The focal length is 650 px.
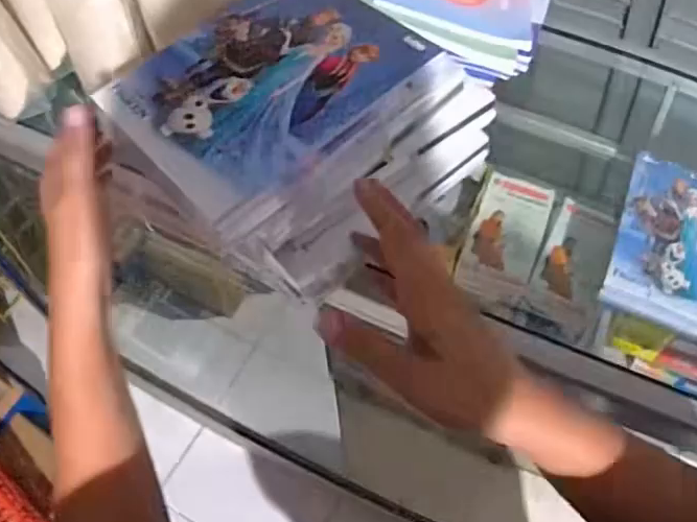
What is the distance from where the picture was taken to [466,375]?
13.59 inches

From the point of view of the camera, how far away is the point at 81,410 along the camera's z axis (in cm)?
40.9

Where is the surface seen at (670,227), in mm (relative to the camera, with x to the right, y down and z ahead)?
(386, -30, 697)

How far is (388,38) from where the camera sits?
17.58 inches

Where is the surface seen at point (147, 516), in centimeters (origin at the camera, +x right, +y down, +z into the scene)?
(-14.3, 19.6, 44.1)

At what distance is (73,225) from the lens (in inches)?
15.70

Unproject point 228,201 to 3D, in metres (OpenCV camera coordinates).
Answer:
(-0.071, -0.036, 0.379)

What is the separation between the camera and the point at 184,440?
1581mm

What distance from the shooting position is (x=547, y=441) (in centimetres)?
34.5

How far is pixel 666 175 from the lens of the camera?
2.424 feet

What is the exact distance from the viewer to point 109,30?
0.543m

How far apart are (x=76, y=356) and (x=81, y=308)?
34 mm

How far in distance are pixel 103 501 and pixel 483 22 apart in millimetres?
530

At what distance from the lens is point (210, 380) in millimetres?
1504
